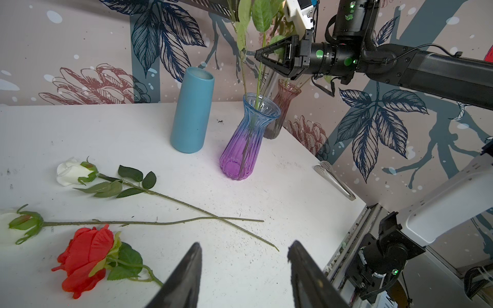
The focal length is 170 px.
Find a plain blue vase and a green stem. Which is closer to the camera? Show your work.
Plain blue vase: pixel (190, 121), depth ≈ 45.9 cm
Green stem: pixel (110, 259), depth ≈ 27.4 cm
Compare the depths: 27.4 < 45.9
Answer: green stem
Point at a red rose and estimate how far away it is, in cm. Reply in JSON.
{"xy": [91, 244], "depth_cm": 25.8}
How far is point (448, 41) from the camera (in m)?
0.49
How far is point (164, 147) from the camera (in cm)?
51.0
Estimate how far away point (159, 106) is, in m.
0.64
